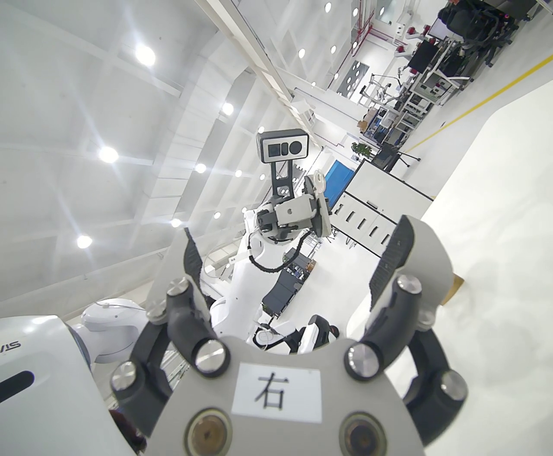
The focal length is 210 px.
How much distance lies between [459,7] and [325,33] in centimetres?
355.6

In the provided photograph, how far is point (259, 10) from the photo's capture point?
3.76 m

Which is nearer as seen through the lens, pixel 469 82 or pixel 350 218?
pixel 350 218

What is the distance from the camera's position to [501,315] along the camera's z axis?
177 millimetres

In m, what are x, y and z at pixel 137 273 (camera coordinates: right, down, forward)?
(-3.688, 1.464, 5.073)

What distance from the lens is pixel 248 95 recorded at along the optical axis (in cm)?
489.5

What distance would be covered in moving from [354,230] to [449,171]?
51.38 inches

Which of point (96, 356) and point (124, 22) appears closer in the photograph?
point (96, 356)

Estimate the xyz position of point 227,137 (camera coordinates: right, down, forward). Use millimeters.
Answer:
(-1307, -1948, 5071)

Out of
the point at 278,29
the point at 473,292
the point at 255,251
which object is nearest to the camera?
the point at 473,292

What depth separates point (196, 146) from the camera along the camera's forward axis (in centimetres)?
452.6

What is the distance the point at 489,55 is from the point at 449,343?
15.044ft

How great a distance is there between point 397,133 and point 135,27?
562.7cm

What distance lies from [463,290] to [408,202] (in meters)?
1.88

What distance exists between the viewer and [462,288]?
0.24m

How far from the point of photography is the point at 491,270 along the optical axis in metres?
0.22

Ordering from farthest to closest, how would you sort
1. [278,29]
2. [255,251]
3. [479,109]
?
[278,29] > [479,109] > [255,251]

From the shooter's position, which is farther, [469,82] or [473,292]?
[469,82]

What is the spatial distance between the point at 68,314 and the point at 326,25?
9.35m

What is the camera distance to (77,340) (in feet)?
1.22

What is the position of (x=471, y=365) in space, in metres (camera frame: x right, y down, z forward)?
(0.176, 0.140, 0.175)

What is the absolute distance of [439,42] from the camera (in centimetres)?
320.2

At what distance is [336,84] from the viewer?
6.32 meters
